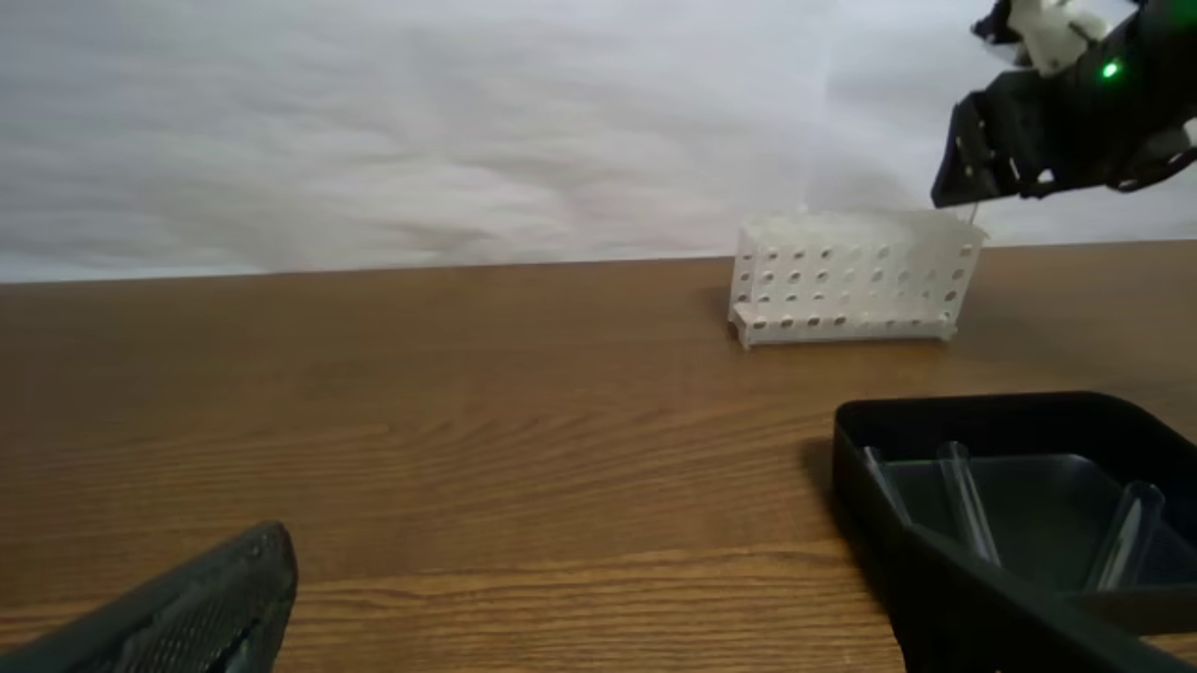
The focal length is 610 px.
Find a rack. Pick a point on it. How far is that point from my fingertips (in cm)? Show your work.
Where the fingertips would meet: at (586, 562), depth ≈ 9.6 cm
Rack: at (851, 281), depth ≈ 47.2 cm
Ahead = object depth - fingertip depth = 47.2 - 9.6 = 37.6 cm
Right of the fingertips ≈ 20.8 cm
Down from the fingertips ≈ -8.0 cm
Distance = √(ahead² + right² + down²) = √(37.6² + 20.8² + (-8.0)²) = 43.7 cm
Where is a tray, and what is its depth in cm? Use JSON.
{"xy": [936, 559], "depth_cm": 8.4}
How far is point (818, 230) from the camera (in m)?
0.465
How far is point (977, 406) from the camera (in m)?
0.352
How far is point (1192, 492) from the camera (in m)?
0.317
